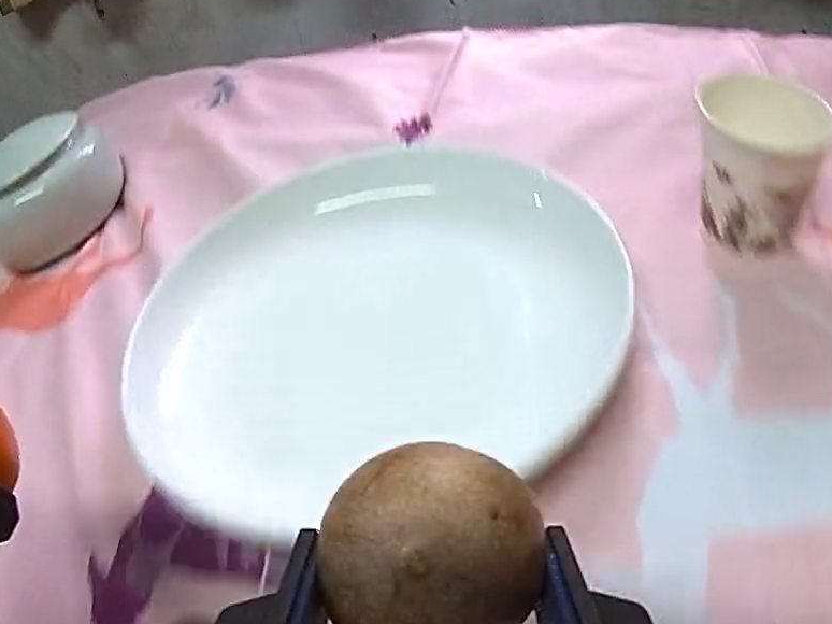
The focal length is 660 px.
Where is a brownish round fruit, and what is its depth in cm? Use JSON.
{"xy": [430, 553], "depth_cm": 9.9}
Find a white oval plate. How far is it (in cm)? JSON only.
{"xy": [388, 296], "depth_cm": 35.1}
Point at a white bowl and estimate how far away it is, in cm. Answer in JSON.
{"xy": [47, 184], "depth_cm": 42.0}
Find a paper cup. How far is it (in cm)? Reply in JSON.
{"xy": [758, 107], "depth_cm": 29.6}
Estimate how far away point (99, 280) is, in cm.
42.0
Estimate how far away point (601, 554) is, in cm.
24.6
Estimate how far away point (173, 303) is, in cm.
35.4
